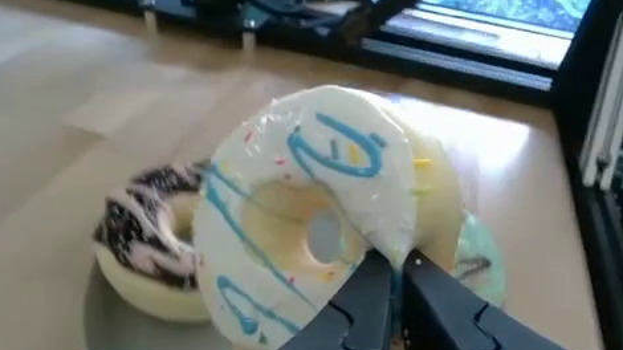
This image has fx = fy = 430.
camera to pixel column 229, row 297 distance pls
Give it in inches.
4.8 inches

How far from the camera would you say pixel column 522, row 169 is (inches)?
13.2 inches

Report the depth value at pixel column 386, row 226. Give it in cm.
9.9 centimeters

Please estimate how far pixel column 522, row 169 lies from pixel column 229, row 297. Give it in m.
0.292 meters

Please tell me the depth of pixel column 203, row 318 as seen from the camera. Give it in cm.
20.0 centimeters

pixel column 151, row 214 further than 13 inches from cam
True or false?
false

